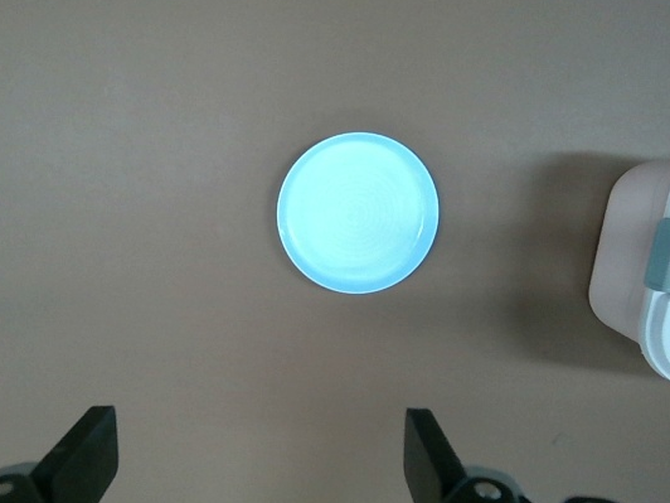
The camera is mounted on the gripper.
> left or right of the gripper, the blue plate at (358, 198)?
Right
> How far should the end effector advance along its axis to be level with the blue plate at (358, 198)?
Around 41.8cm
